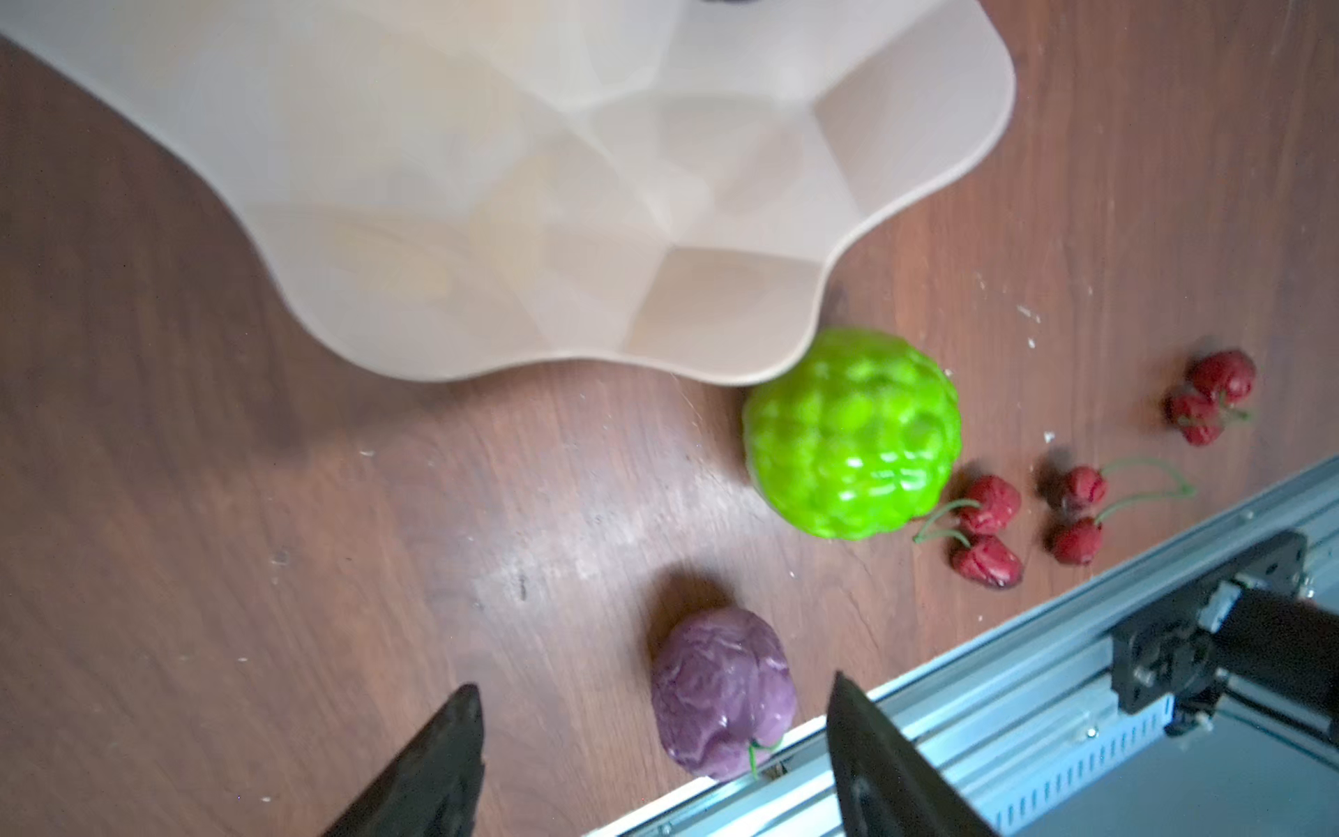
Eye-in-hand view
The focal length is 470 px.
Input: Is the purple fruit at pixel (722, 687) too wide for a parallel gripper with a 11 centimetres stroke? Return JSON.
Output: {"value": false}
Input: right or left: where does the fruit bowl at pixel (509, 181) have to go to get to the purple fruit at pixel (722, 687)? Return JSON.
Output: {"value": "right"}
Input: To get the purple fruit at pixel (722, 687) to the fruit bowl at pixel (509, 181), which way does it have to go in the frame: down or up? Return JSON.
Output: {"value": "up"}
